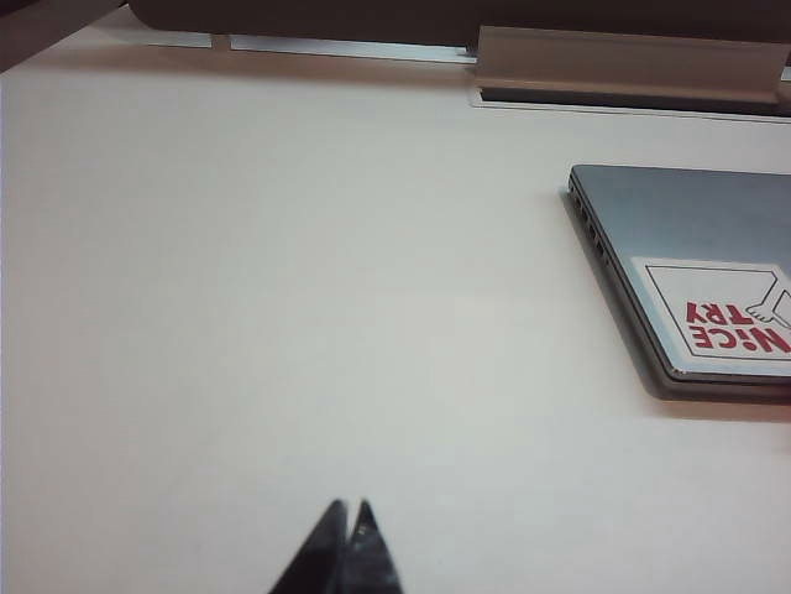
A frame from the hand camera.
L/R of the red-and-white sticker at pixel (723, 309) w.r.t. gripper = Right.
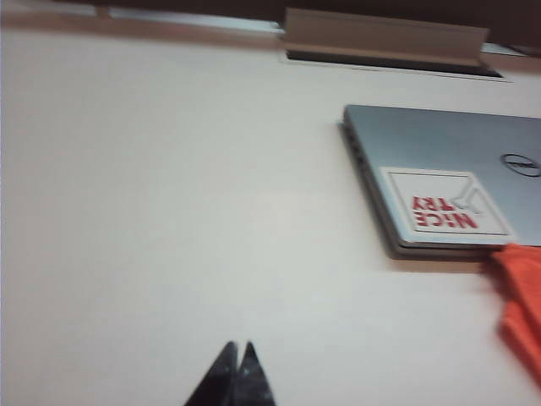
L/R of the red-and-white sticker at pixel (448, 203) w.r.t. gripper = Right.
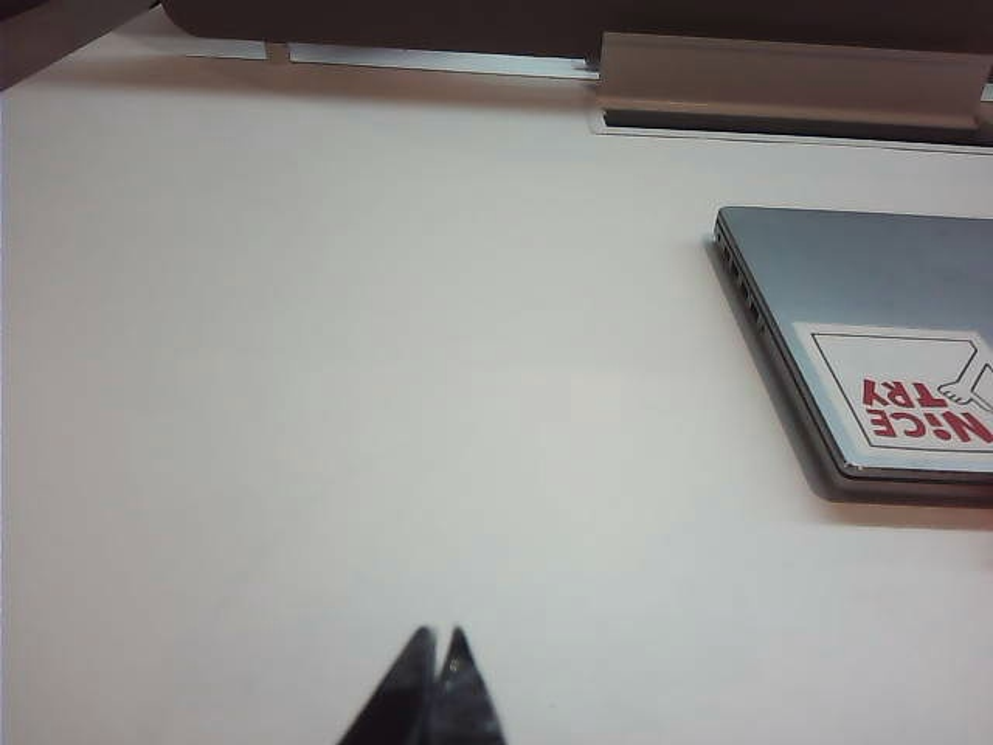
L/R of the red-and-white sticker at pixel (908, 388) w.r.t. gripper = Right.
